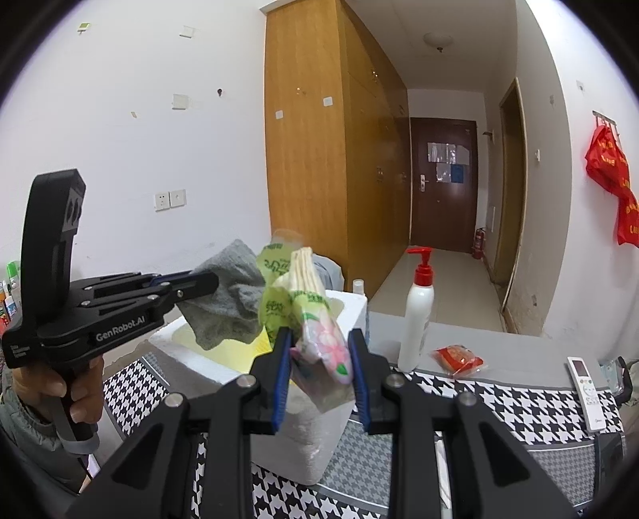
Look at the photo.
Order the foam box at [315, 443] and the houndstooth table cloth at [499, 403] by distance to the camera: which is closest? foam box
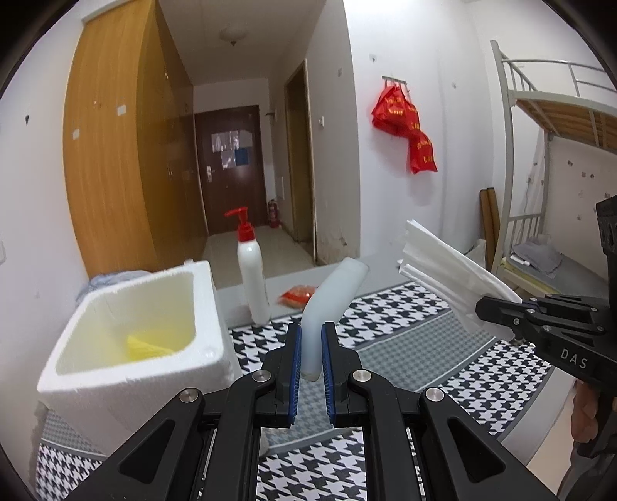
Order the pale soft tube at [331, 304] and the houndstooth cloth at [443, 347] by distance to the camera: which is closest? pale soft tube
